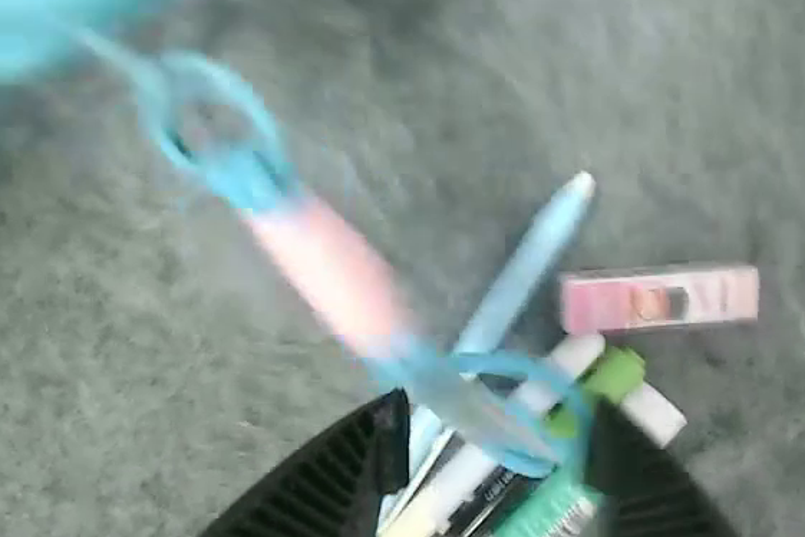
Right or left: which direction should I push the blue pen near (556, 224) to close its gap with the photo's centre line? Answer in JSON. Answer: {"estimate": "left"}
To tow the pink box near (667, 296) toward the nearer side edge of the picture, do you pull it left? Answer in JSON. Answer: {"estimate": "no"}
